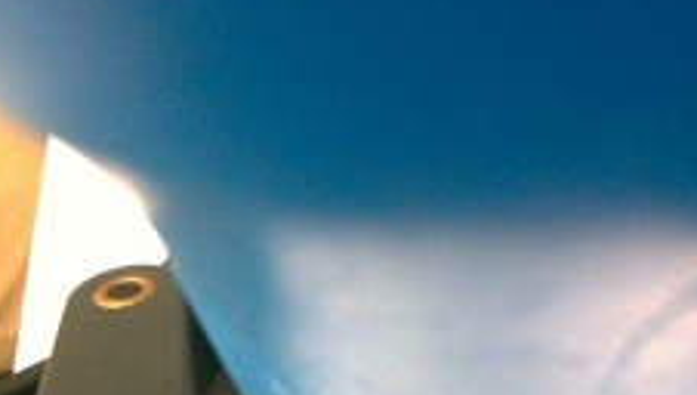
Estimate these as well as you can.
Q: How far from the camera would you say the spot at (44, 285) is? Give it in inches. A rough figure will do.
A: approximately 7 in
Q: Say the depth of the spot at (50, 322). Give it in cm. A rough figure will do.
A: approximately 18 cm
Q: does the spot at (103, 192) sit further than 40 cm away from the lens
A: no
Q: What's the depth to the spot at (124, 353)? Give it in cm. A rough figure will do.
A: approximately 7 cm
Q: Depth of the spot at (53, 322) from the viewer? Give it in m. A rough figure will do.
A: approximately 0.18 m
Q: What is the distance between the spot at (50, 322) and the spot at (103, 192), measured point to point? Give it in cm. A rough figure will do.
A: approximately 4 cm
